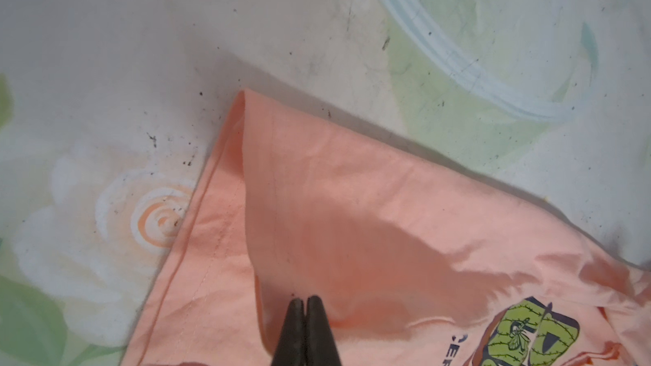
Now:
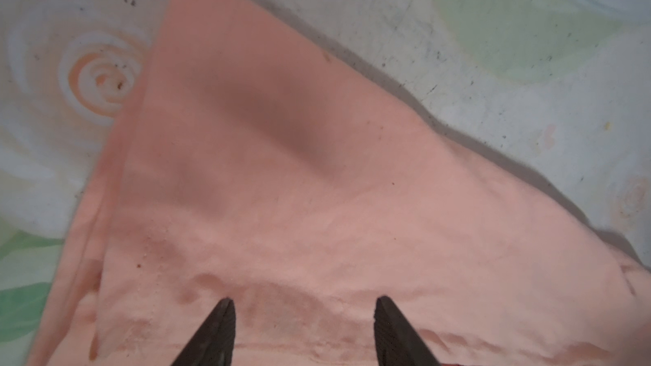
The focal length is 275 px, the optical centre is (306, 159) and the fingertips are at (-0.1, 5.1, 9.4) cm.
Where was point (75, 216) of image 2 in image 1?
[135, 328]
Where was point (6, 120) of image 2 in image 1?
[89, 261]
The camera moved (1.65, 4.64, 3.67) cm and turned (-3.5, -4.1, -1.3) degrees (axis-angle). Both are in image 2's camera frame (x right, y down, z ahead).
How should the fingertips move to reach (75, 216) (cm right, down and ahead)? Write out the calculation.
Same point in image 1: (135, 328)
Lens distortion: small
With the camera's turn undone = (135, 328) rotated by (3.5, 4.1, 1.3) degrees = (163, 296)
Shift in x = 163 - 75 = 88 px
Pixels from centre = 163 - 306 = -143 px
Depth = (focal length * move right - pixels from centre * move ahead) / shift = (275 * 1.65 - (-143) * 3.67) / 88 = (453.75 - (-524.81)) / 88 = 978.56 / 88 = 11.1 cm
Right of the camera = (x - centre x) * depth / focal length = (75 - 306) * 11.1 / 275 = -9.3 cm
Down from the camera = (y - centre y) * depth / focal length = (216 - 159) * 11.1 / 275 = 2.3 cm
From the fingertips = (right, down, depth) - fingertips = (-9.3, 2.3, 11.1) - (-0.1, 5.1, 9.4) = (-9.2, -2.8, 1.7) cm
Between the fingers? no
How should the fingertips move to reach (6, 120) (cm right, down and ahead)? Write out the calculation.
Same point in image 1: (89, 261)
Lens distortion: small
With the camera's turn undone = (89, 261) rotated by (3.5, 4.1, 1.3) degrees = (121, 233)
Shift in x = 121 - 6 = 115 px
Pixels from centre = 121 - 306 = -185 px
Depth = (focal length * move right - pixels from centre * move ahead) / shift = (275 * 1.65 - (-185) * 3.67) / 115 = (453.75 - (-678.95)) / 115 = 1132.7 / 115 = 9.8 cm
Right of the camera = (x - centre x) * depth / focal length = (6 - 306) * 9.8 / 275 = -10.7 cm
Down from the camera = (y - centre y) * depth / focal length = (120 - 159) * 9.8 / 275 = -1.4 cm
From the fingertips = (right, down, depth) - fingertips = (-10.7, -1.4, 9.8) - (-0.1, 5.1, 9.4) = (-10.6, -6.5, 0.4) cm
Between the fingers? no
